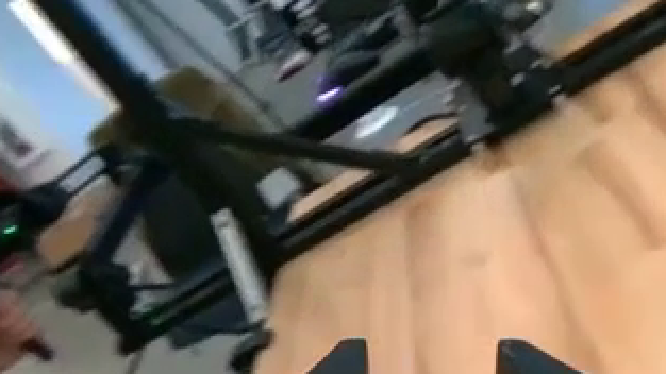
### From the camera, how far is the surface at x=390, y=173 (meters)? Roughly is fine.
0.85 meters or so.

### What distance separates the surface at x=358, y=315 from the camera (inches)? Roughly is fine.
Roughly 27 inches from the viewpoint.

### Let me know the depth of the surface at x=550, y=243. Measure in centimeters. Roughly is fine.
I'd say 59 centimeters.

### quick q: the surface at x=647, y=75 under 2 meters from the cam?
Yes

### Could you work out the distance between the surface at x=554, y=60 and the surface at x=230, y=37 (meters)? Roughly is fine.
Somewhere around 5.07 meters.

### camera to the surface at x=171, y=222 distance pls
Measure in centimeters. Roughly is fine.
I'd say 231 centimeters.

